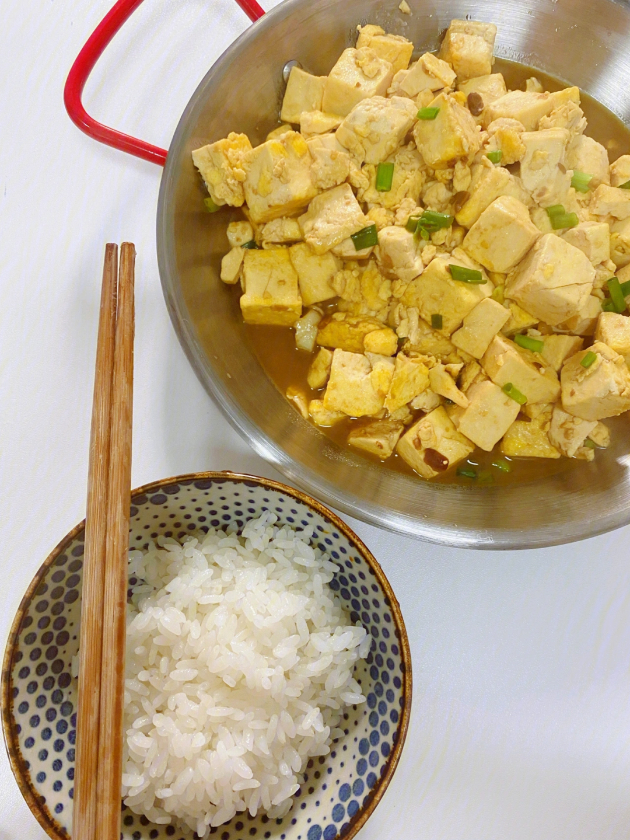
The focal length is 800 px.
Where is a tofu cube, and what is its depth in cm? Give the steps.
Location: (279, 178)
Opposite edges: (258, 223), (294, 131)
Size in the image = √((294 - 258)² + (223 - 131)²) = 99 px
Actual size ≈ 2.9 cm
Distance = focal length × actual size / size in the image = 800 × 2.9 / 99 = 23.4 cm
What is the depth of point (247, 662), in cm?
19.8
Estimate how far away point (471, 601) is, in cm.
24.9
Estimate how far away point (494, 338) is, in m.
0.24
